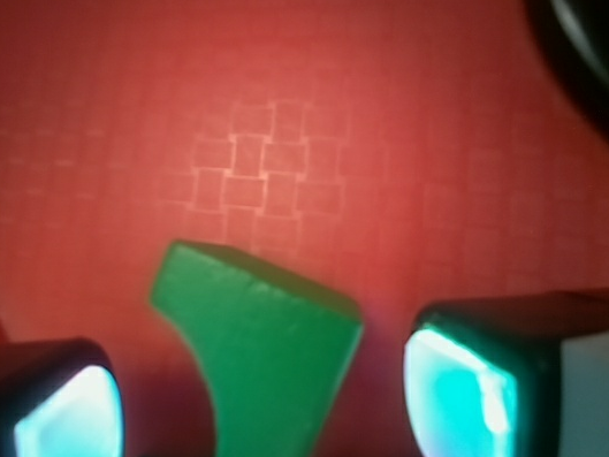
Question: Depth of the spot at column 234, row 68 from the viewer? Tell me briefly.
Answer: Somewhere near 88 millimeters.

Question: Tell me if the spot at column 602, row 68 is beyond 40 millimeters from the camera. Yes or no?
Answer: Yes

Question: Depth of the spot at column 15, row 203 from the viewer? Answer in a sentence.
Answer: Its depth is about 90 millimeters.

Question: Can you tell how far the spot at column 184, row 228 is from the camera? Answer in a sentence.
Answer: It's 84 millimeters away.

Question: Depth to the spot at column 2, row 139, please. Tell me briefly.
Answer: About 93 millimeters from the camera.

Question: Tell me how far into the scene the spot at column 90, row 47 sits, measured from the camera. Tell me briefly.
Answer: 93 millimeters, roughly.

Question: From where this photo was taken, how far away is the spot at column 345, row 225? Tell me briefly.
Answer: 80 millimeters or so.

